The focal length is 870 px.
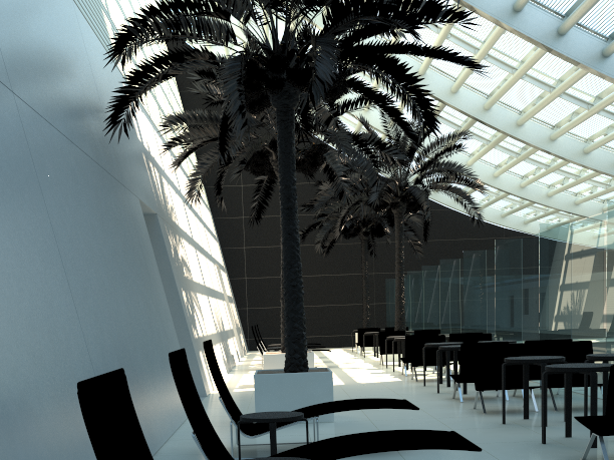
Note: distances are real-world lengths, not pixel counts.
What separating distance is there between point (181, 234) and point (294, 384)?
8903 millimetres

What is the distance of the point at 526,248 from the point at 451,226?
20.2m

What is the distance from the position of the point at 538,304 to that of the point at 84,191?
9.30 meters

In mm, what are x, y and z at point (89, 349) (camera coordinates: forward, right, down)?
(7201, -1806, 974)

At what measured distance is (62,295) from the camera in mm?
6850

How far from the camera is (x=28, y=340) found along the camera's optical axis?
5.55 metres

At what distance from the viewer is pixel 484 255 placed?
19.7 m

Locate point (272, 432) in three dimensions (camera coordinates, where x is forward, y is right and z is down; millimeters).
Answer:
(7123, -286, 1663)

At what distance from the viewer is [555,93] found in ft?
68.9

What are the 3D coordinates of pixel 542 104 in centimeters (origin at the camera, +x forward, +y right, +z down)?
(2199, 555, -285)

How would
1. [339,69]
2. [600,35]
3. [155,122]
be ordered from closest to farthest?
[339,69] < [600,35] < [155,122]

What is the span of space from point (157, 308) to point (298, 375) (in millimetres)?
2364

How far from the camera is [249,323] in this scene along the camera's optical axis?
3600 centimetres

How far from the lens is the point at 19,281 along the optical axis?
578 centimetres

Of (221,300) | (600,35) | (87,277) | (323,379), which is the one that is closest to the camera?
(87,277)

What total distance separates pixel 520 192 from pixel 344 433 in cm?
2168

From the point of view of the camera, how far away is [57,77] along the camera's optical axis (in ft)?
31.4

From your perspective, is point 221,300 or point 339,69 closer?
point 339,69

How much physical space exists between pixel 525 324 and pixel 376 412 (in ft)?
18.7

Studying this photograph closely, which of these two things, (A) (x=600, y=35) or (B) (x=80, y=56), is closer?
(B) (x=80, y=56)

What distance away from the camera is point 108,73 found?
14308 mm

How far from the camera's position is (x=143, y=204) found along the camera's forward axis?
14262mm

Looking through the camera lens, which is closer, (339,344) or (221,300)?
(221,300)
